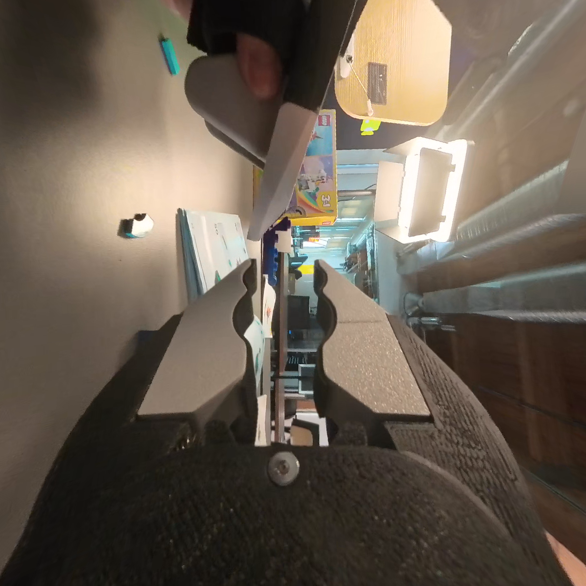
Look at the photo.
Input: depth of the point at (x=529, y=209)
(1) 365 centimeters (2) 1015 centimeters (3) 609 centimeters (4) 219 centimeters
Output: 4
Input: I'm wondering how far the point at (x=495, y=380) is from the point at (x=455, y=10).
(1) 640 centimeters (2) 449 centimeters
Output: 2
Input: the camera and the point at (x=495, y=380) less than 300 centimeters apart?
(1) Yes (2) No
Output: 2
Input: Give me the depth of the point at (x=12, y=285).
(1) 4 centimeters (2) 12 centimeters (3) 7 centimeters
Output: 3
Input: I need to know which is nearer the camera, the point at (x=455, y=10) or the point at (x=486, y=323).
(1) the point at (x=455, y=10) (2) the point at (x=486, y=323)
Output: 1
Input: I'm wondering how far the point at (x=12, y=285) is from the point at (x=451, y=265).
(1) 756 centimeters (2) 471 centimeters (3) 293 centimeters
Output: 2
Input: the point at (x=451, y=265) further than 500 centimeters from cam
(1) Yes (2) No
Output: 2
